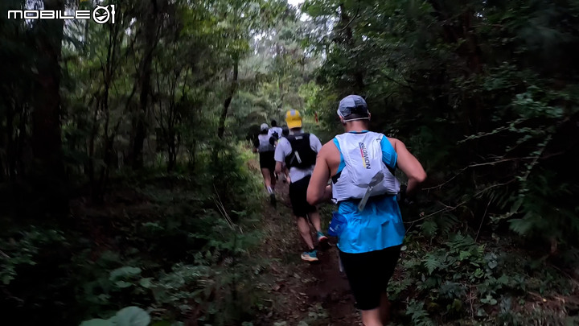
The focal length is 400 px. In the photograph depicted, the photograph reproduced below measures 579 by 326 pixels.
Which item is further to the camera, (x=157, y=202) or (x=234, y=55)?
(x=234, y=55)

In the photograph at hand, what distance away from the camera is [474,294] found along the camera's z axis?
12.7 feet

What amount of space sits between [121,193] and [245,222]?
270 centimetres

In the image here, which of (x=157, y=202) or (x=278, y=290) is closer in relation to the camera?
(x=278, y=290)

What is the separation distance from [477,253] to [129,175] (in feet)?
22.5

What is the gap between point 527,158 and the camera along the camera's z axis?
357cm

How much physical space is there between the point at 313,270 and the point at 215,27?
23.5 feet

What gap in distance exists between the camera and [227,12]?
1081cm

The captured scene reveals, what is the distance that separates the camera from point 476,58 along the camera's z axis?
15.2 feet

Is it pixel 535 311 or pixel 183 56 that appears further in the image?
pixel 183 56

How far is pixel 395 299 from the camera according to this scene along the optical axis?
4.26 meters

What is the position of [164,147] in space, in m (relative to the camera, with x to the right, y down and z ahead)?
(-3.16, -0.39, 10.00)

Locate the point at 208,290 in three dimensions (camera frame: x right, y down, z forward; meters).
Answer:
(-0.83, 1.31, 4.04)

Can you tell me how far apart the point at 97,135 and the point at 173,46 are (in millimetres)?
2642

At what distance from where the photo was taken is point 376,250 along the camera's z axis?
113 inches

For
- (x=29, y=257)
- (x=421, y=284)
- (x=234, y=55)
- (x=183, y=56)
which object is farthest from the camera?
(x=234, y=55)

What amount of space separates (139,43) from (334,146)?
254 inches

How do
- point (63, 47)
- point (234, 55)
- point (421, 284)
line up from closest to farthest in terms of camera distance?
point (421, 284)
point (63, 47)
point (234, 55)

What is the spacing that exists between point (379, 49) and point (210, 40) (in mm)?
4724

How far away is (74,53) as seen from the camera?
7.25 meters

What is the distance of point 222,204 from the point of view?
7.38 metres

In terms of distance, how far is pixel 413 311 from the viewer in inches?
152

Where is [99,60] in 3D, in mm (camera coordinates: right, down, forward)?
(-3673, -1972, 7641)
